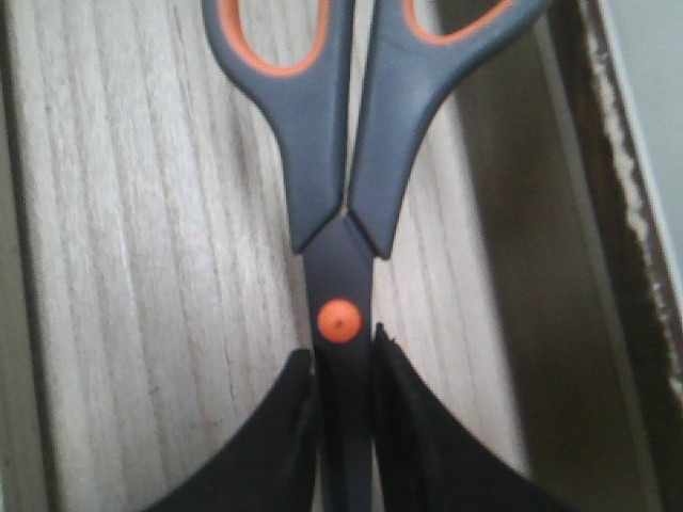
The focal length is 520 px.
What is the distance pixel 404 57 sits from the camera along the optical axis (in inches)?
4.08

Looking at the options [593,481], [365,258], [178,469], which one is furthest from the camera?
[593,481]

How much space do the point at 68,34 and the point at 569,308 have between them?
0.692 ft

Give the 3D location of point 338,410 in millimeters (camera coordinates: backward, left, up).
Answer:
(-113, 0, -36)

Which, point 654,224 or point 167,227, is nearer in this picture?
point 654,224

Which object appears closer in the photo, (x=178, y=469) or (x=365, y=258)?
(x=365, y=258)

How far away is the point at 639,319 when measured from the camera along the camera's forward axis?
12.5cm

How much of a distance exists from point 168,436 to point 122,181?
8.1 centimetres

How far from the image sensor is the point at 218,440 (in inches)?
6.60

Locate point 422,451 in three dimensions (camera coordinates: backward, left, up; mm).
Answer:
(-74, -12, -29)

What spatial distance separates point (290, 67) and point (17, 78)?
0.107m

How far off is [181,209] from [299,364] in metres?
0.090

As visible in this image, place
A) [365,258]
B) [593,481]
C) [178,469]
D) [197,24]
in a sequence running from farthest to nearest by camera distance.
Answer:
[593,481] > [197,24] > [178,469] > [365,258]

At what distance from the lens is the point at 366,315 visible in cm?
11.4

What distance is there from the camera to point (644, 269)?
12.2 cm

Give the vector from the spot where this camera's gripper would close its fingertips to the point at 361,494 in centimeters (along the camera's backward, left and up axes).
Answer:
(-0.1, -0.2, -2.4)

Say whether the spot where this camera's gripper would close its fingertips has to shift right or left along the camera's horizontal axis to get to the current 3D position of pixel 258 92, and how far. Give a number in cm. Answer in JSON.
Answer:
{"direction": "left", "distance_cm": 1.9}

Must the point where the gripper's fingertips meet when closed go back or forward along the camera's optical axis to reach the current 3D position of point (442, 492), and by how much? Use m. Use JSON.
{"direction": "back", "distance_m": 0.053}

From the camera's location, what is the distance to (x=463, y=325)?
0.202 metres

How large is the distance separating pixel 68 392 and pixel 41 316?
0.078ft

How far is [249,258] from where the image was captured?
0.178m

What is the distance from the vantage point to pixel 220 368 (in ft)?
0.561

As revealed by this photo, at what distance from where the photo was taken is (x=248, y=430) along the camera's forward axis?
81 millimetres

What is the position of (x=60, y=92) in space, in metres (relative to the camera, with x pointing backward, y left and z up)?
(-0.168, 0.088, 0.048)

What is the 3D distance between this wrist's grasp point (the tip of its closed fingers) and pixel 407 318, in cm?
8.2

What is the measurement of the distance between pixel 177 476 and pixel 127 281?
6.2cm

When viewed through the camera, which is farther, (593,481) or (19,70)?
(593,481)
